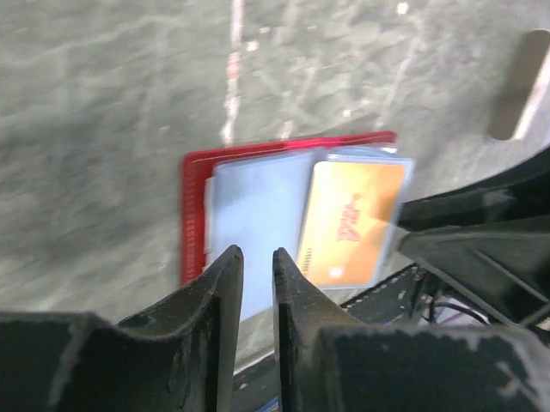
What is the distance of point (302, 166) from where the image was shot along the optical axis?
0.21 m

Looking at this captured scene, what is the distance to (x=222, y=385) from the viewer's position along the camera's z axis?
0.317 ft

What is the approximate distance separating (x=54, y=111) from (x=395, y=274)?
33.6 centimetres

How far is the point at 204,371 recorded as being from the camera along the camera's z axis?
0.07 metres

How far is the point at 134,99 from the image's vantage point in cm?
13.5

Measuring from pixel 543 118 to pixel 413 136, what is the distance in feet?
1.21

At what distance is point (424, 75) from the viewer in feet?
0.86

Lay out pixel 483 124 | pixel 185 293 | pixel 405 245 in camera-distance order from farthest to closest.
1. pixel 483 124
2. pixel 405 245
3. pixel 185 293

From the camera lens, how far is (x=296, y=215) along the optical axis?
218 millimetres

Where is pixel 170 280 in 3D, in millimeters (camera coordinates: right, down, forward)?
(-51, 36, 179)

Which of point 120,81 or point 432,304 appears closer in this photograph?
point 120,81

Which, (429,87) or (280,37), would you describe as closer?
(280,37)

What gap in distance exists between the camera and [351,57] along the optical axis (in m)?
0.20

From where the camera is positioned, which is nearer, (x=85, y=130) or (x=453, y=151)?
(x=85, y=130)

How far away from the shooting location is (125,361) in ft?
0.14

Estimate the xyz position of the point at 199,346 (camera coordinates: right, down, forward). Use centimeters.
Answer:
(-1.4, 2.5, 6.7)

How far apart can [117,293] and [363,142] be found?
17.1 cm

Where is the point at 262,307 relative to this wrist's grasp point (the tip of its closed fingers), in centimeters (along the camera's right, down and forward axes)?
(-0.1, 4.7, 8.7)

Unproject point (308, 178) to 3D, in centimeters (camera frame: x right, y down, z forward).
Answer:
(1.9, -1.5, 21.3)

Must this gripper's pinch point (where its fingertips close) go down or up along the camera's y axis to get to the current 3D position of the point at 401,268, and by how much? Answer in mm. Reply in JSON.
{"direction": "down", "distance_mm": 45}

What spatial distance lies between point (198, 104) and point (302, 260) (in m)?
0.12

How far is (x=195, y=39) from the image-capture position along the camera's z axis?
0.14m

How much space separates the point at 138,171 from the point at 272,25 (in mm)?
85

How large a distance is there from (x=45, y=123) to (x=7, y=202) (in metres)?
0.03

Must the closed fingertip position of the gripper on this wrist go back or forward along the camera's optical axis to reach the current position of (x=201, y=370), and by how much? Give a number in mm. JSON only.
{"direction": "back", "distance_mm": 80}

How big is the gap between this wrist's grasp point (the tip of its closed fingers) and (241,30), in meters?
0.09

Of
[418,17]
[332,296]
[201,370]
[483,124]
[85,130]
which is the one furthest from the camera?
[483,124]
